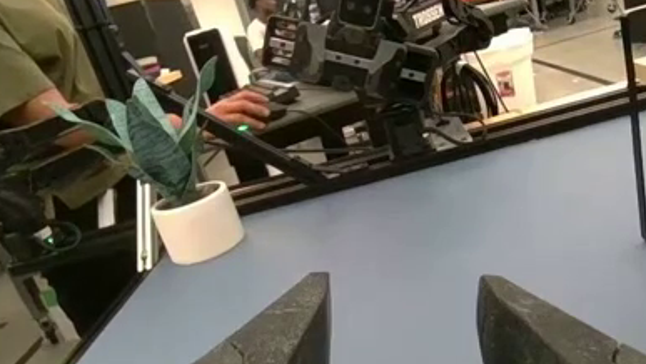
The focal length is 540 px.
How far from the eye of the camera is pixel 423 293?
46.2 centimetres

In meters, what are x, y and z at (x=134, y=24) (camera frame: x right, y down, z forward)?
(-1.234, -1.034, 3.667)

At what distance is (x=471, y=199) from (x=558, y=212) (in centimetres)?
11.4

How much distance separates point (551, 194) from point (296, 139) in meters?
0.666

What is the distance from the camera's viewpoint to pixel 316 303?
8.9cm

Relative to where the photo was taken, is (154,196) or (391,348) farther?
(154,196)

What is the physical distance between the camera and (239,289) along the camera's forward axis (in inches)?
22.60

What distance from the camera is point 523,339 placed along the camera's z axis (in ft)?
0.256

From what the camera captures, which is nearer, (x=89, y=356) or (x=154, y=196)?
(x=89, y=356)

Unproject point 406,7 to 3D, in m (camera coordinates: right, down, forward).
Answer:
(0.118, -0.242, 0.759)

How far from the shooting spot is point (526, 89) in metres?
3.133

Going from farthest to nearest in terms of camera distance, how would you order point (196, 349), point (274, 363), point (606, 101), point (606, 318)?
point (606, 101) → point (196, 349) → point (606, 318) → point (274, 363)

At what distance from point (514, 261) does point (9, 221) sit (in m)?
0.837

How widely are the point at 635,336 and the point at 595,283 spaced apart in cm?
7.0

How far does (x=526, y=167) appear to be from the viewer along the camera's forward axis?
2.194ft

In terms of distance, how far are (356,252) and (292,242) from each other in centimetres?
10.7

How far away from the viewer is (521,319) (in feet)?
0.261

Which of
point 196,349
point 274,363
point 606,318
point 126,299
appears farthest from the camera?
point 126,299

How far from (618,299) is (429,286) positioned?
0.151 m

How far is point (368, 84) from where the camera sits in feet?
1.954

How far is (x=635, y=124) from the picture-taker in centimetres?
39.6

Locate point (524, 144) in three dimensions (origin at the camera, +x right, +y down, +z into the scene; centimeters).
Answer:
(28.7, -5.3, 75.6)

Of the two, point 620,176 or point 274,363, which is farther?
point 620,176
